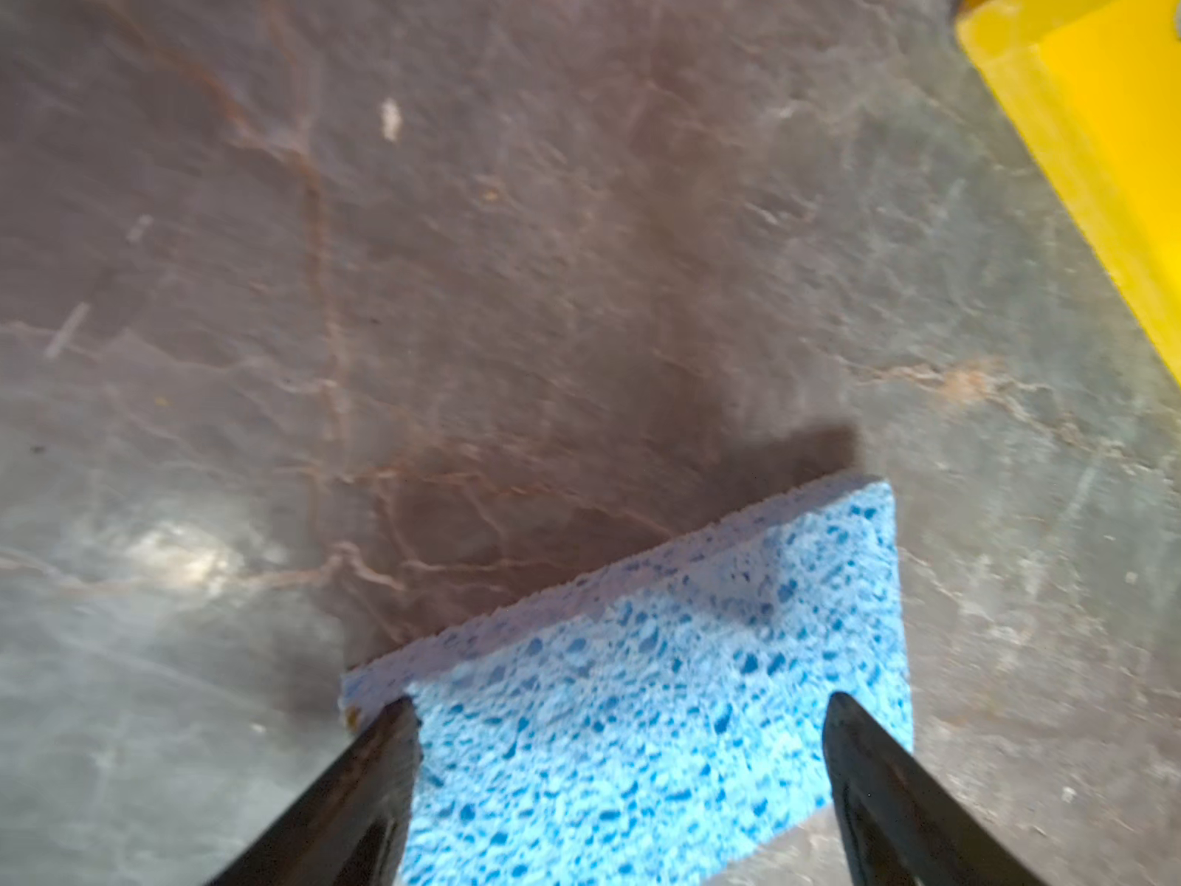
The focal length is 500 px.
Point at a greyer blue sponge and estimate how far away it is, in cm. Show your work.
Position in the image: (624, 706)
Opposite edges: (413, 820), (901, 622)
Apparent size = √((901 − 413)² + (820 − 622)²) = 527 px
True size ≈ 11.1 cm
Depth = focal length × true size ÷ apparent size = 500 × 11.1 ÷ 527 = 10.5 cm
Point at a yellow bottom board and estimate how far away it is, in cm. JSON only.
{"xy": [1136, 108], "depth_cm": 11.5}
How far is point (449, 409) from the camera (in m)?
0.094
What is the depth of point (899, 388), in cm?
12.5
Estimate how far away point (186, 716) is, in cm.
9.0
